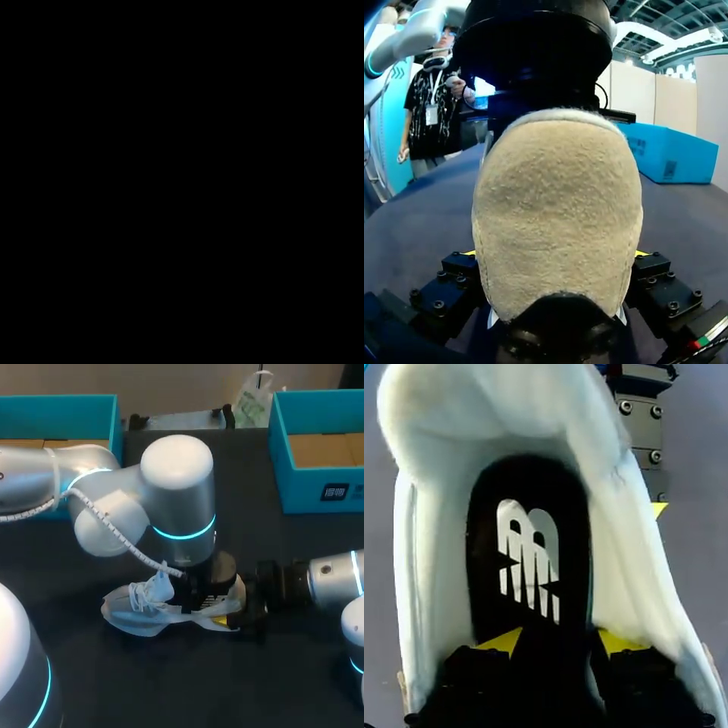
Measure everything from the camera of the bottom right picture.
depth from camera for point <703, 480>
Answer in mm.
The depth is 139 millimeters.
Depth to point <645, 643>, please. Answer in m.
The depth is 0.075 meters.
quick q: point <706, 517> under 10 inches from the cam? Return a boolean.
True
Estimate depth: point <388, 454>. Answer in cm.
16.0 centimeters.
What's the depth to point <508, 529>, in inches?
It's about 4.1 inches away.
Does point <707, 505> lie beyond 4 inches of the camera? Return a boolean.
True
